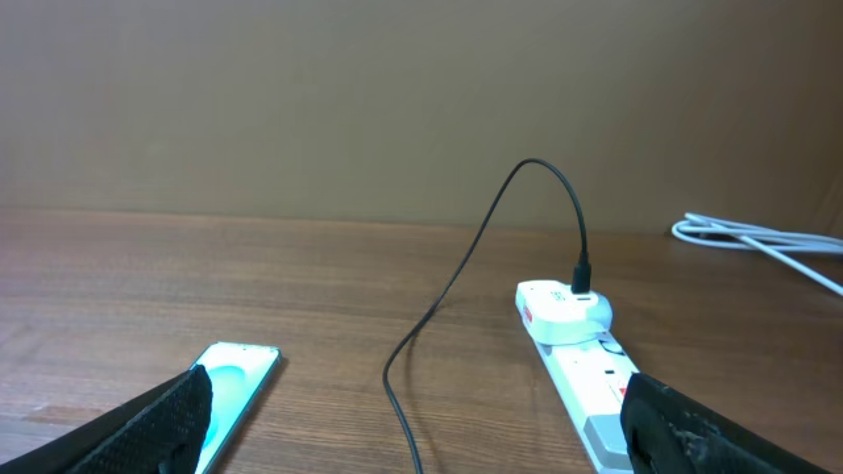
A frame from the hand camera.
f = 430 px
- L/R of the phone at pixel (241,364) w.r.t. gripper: Left
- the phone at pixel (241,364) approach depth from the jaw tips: 20.7 cm
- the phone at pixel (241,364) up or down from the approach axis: Down
